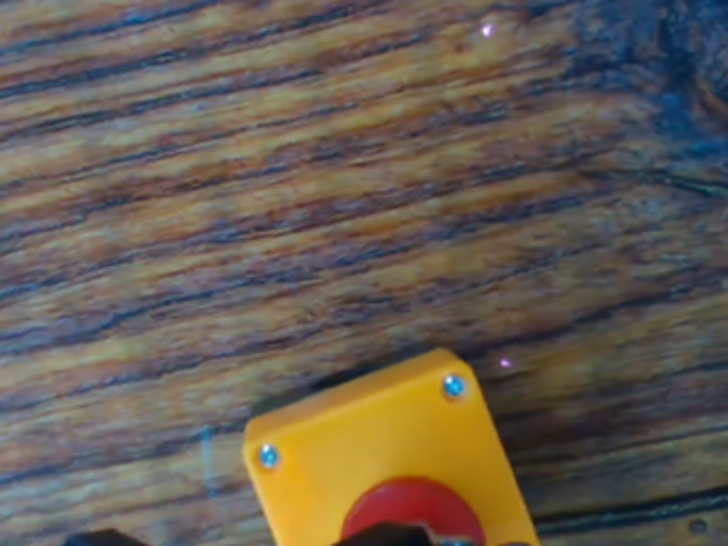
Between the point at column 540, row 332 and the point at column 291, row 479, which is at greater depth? The point at column 540, row 332
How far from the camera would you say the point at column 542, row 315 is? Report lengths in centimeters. 35.0 centimeters
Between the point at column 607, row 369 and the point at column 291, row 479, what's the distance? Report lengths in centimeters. 13.0 centimeters
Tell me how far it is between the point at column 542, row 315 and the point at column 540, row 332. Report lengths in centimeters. 0.6 centimeters
